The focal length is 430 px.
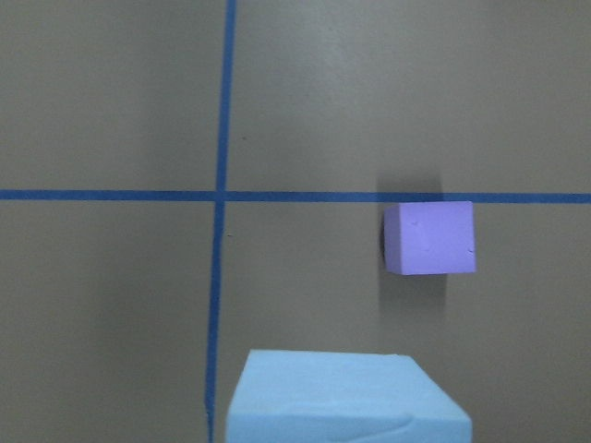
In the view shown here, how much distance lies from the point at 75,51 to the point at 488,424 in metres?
0.548

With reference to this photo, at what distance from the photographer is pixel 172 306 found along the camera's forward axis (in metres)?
0.410

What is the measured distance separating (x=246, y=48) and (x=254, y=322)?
0.272 metres

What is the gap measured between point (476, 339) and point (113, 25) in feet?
1.561

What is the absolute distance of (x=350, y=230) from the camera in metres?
0.419

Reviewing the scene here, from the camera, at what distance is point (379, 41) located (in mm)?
432

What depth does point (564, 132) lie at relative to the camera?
16.95 inches

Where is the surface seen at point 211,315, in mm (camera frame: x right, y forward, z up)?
(-82, 410, -92)

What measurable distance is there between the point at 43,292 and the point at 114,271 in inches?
2.77

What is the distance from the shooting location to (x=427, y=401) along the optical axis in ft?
0.424

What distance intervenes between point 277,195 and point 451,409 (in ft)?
1.022

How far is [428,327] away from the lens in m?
0.415

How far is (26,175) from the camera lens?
0.415m

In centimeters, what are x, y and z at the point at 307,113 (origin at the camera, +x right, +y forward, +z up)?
(1.2, 42.5, 10.6)

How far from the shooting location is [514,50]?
17.13 inches

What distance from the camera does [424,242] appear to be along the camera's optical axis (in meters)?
0.364

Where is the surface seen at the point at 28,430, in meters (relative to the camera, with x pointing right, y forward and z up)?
(-0.253, 0.400, -0.199)

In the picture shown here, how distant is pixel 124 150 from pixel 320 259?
22.1cm
